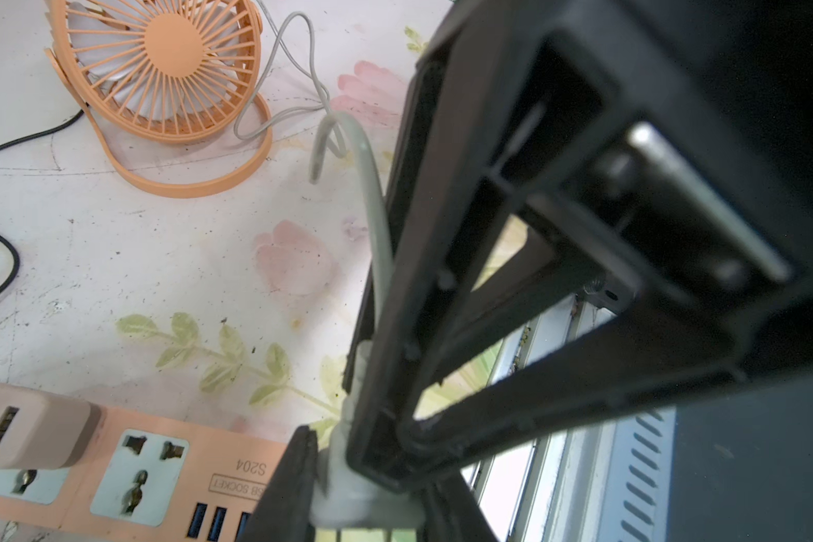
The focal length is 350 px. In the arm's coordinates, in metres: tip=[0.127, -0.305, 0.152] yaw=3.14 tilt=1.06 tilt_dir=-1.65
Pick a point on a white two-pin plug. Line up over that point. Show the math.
White two-pin plug: at (353, 499)
Going straight down, the gripper lands at: (364, 444)
Error right in the picture ≈ -0.006 m
Error up in the picture ≈ -0.011 m
Picture right, in the arm's axes = (cos(yaw), sin(yaw)) = (cos(3.14), sin(3.14)) = (-1.000, 0.002)
Picture up, in the arm's axes = (-sin(yaw), cos(yaw)) = (-0.002, -1.000)
Move = error right * picture right + error up * picture up = -0.006 * (-1.000, 0.002) + (-0.011) * (-0.002, -1.000) = (0.006, 0.011) m
New position = tip + move = (0.127, -0.305) + (0.006, 0.011) = (0.133, -0.294) m
Distance to move = sqrt(0.006^2 + 0.011^2) = 0.013 m
Lined up before the move (within 0.02 m)? 0.013 < 0.02, so yes
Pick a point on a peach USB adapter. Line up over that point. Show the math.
Peach USB adapter: at (9, 423)
Going straight down, the gripper lands at: (364, 444)
Error right in the picture ≈ -0.134 m
Error up in the picture ≈ 0.012 m
Picture right, in the arm's axes = (cos(yaw), sin(yaw)) = (cos(3.14), sin(3.14)) = (-1.000, 0.002)
Picture up, in the arm's axes = (-sin(yaw), cos(yaw)) = (-0.002, -1.000)
Move = error right * picture right + error up * picture up = -0.134 * (-1.000, 0.002) + 0.012 * (-0.002, -1.000) = (0.134, -0.012) m
New position = tip + move = (0.127, -0.305) + (0.134, -0.012) = (0.261, -0.317) m
Distance to move = sqrt(0.134^2 + (-0.012)^2) = 0.135 m
Lined up before the move (within 0.02 m)? 0.135 >= 0.02, so no
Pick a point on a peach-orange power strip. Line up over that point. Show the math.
Peach-orange power strip: at (202, 450)
Going straight down, the gripper lands at: (364, 444)
Error right in the picture ≈ -0.071 m
Error up in the picture ≈ 0.007 m
Picture right, in the arm's axes = (cos(yaw), sin(yaw)) = (cos(3.14), sin(3.14)) = (-1.000, 0.002)
Picture up, in the arm's axes = (-sin(yaw), cos(yaw)) = (-0.002, -1.000)
Move = error right * picture right + error up * picture up = -0.071 * (-1.000, 0.002) + 0.007 * (-0.002, -1.000) = (0.071, -0.007) m
New position = tip + move = (0.127, -0.305) + (0.071, -0.007) = (0.198, -0.312) m
Distance to move = sqrt(0.071^2 + (-0.007)^2) = 0.071 m
Lined up before the move (within 0.02 m)? 0.071 >= 0.02, so no
